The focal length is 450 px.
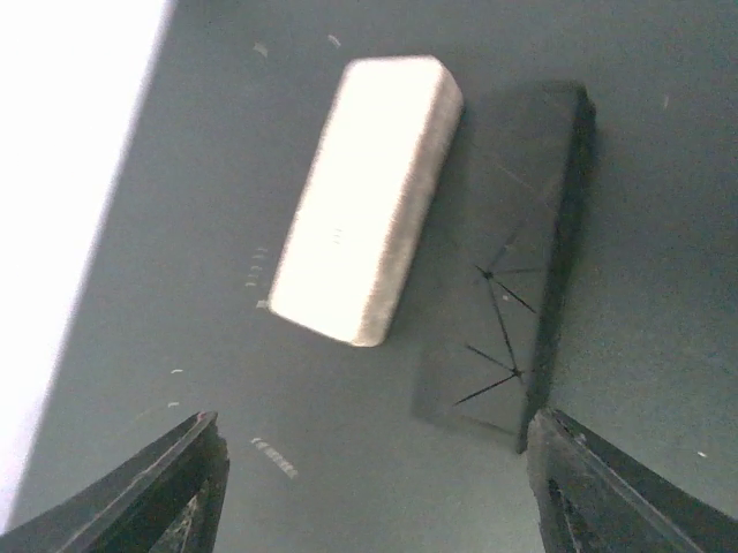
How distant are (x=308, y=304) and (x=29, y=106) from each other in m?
0.442

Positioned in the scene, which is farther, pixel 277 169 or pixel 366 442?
pixel 277 169

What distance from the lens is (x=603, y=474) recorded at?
0.064m

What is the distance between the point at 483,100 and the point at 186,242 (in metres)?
0.268

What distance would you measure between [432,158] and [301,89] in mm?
151

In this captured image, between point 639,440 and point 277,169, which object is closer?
point 639,440

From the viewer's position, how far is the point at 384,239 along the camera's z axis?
235 millimetres

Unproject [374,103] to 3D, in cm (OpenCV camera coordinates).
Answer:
(0.5, -9.8, 25.2)

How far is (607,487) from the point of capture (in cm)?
6.3

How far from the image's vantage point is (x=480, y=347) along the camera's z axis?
19.7 cm

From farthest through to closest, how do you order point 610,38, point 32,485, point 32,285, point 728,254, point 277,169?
point 32,285
point 32,485
point 277,169
point 610,38
point 728,254

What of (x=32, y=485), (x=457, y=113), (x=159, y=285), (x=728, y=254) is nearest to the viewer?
(x=728, y=254)

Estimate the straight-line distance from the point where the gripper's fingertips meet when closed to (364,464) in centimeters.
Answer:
16.8

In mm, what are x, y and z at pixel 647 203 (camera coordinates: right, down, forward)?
(125, -33, 198)

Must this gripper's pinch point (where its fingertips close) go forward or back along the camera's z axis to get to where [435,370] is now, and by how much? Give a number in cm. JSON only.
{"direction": "forward", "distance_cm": 11.3}

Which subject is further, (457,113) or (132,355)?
(132,355)

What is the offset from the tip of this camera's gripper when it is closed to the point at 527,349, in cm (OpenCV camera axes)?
(6.4, -0.4, 9.0)

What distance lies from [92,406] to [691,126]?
49.2 centimetres

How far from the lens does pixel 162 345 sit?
1.235 feet

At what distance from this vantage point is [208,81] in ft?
1.398

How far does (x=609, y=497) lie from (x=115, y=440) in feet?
1.386

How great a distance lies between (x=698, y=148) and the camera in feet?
0.629

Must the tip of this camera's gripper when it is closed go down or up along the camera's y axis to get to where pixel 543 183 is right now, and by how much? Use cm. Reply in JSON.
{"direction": "up", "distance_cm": 7.4}

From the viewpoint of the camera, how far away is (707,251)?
18.2 cm

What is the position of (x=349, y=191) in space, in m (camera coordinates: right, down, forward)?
(-0.008, -0.047, 0.248)

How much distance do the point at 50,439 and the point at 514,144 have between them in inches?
20.00

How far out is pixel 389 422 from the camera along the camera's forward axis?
24.6 centimetres
